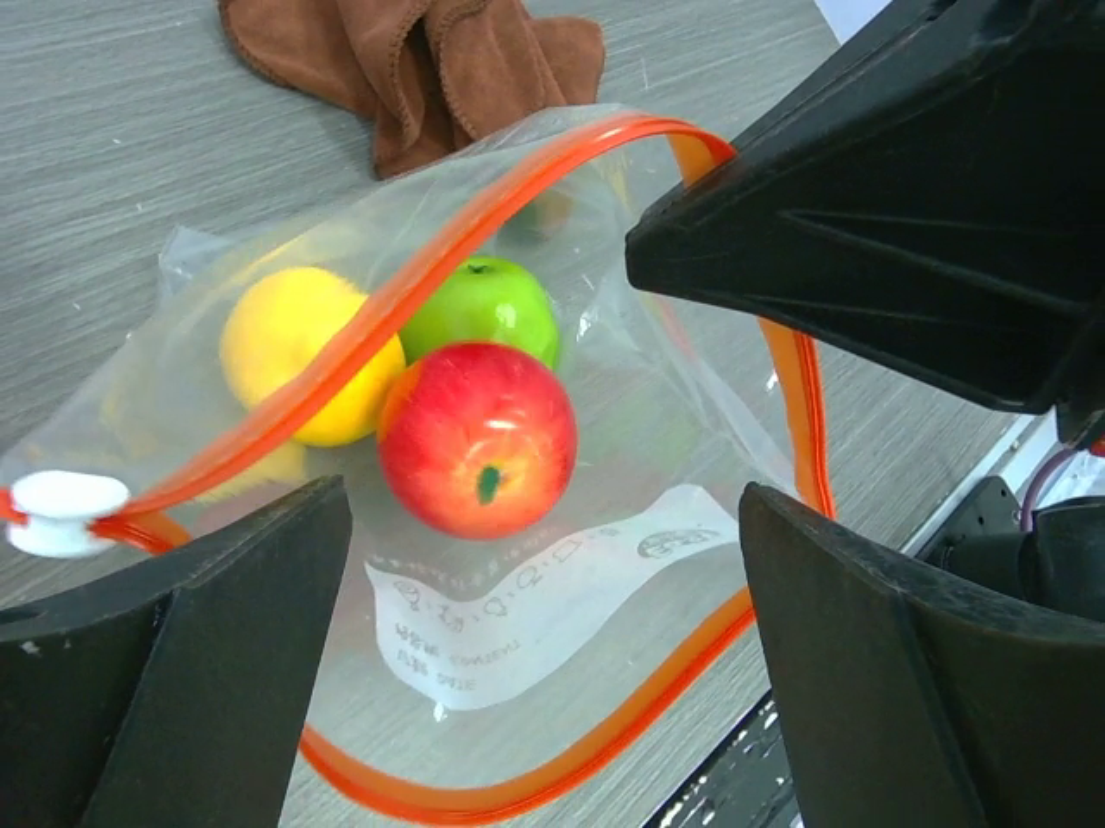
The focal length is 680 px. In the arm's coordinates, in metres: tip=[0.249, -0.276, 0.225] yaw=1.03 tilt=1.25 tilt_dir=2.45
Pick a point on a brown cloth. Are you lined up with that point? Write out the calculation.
Brown cloth: at (442, 73)
Going straight down, the gripper lands at: (373, 578)
Offset right in the picture ~ -0.001 m
Offset up in the picture ~ 0.252 m
Picture right, in the arm's axes = (cos(yaw), sin(yaw)) = (cos(1.03), sin(1.03)) = (0.515, 0.857)
Picture up, in the arm's axes = (-sin(yaw), cos(yaw)) = (-0.857, 0.515)
Move = offset right * picture right + offset up * picture up = -0.001 * (0.515, 0.857) + 0.252 * (-0.857, 0.515) = (-0.216, 0.129) m
Goal = tip + move = (0.249, -0.276) + (-0.216, 0.129) = (0.033, -0.147) m
Length of the move = sqrt((-0.216)**2 + 0.129**2) = 0.252 m
Lined up (within 0.02 m)? 0.252 >= 0.02, so no
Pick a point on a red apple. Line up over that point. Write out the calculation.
Red apple: at (477, 421)
Going straight down, the gripper lands at: (373, 578)
Offset right in the picture ~ 0.010 m
Offset up in the picture ~ 0.045 m
Picture right, in the arm's axes = (cos(yaw), sin(yaw)) = (cos(1.03), sin(1.03)) = (0.515, 0.857)
Picture up, in the arm's axes = (-sin(yaw), cos(yaw)) = (-0.857, 0.515)
Move = offset right * picture right + offset up * picture up = 0.010 * (0.515, 0.857) + 0.045 * (-0.857, 0.515) = (-0.033, 0.032) m
Goal = tip + move = (0.249, -0.276) + (-0.033, 0.032) = (0.216, -0.244) m
Length of the move = sqrt((-0.033)**2 + 0.032**2) = 0.046 m
Lined up before moving (within 0.02 m)? 0.046 >= 0.02, so no
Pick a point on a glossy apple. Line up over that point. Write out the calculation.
Glossy apple: at (489, 301)
Going straight down, the gripper lands at: (373, 578)
Offset right in the picture ~ 0.024 m
Offset up in the picture ~ 0.112 m
Picture right, in the arm's axes = (cos(yaw), sin(yaw)) = (cos(1.03), sin(1.03)) = (0.515, 0.857)
Picture up, in the arm's axes = (-sin(yaw), cos(yaw)) = (-0.857, 0.515)
Move = offset right * picture right + offset up * picture up = 0.024 * (0.515, 0.857) + 0.112 * (-0.857, 0.515) = (-0.084, 0.078) m
Goal = tip + move = (0.249, -0.276) + (-0.084, 0.078) = (0.165, -0.198) m
Length of the move = sqrt((-0.084)**2 + 0.078**2) = 0.115 m
Lined up before moving (within 0.02 m)? 0.115 >= 0.02, so no
